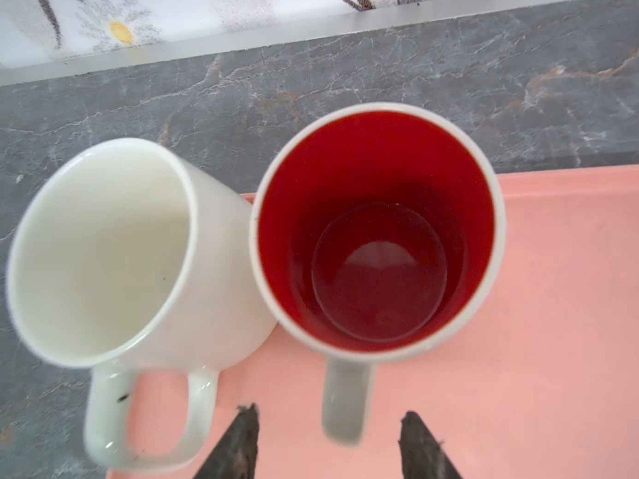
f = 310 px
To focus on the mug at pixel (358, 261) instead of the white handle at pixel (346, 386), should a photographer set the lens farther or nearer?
farther
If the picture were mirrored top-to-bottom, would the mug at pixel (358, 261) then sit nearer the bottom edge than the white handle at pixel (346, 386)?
yes
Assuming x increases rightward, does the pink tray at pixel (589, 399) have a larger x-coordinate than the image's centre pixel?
yes
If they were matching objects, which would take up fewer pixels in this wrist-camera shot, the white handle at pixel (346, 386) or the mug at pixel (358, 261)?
the mug
